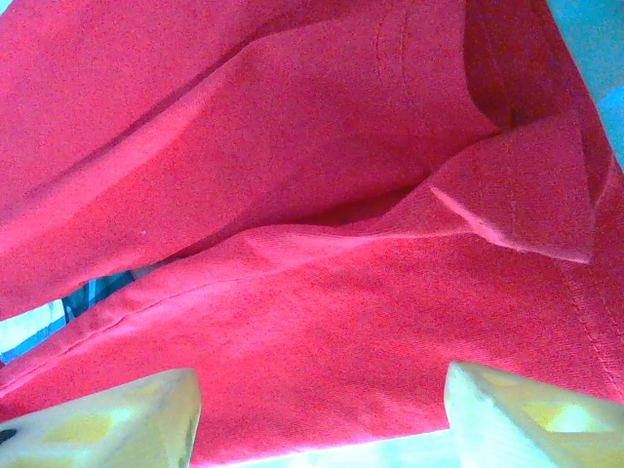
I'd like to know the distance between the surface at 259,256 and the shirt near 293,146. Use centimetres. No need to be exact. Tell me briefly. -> About 4cm.
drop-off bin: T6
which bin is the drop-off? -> T6
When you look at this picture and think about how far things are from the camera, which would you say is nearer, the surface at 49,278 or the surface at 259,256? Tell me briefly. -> Closer: the surface at 259,256
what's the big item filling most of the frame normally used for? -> It looks like a piece of clothing, so it's for wearing.
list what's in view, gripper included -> red garment, two pale yellow gripper fingers, some blue and white material underneath
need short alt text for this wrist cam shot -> Gripper over a rumpled red garment
